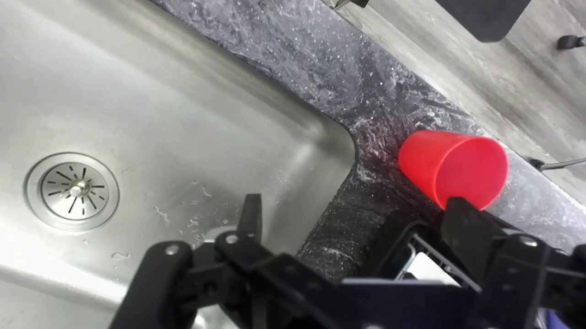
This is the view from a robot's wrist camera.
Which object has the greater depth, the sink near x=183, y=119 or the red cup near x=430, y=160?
sink
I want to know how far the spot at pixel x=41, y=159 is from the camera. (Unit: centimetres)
45.1
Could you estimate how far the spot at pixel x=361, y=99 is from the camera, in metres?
0.358
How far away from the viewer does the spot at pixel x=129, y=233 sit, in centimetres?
50.5
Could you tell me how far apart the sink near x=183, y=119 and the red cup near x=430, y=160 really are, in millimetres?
327
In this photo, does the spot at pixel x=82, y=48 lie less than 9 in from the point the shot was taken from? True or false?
False
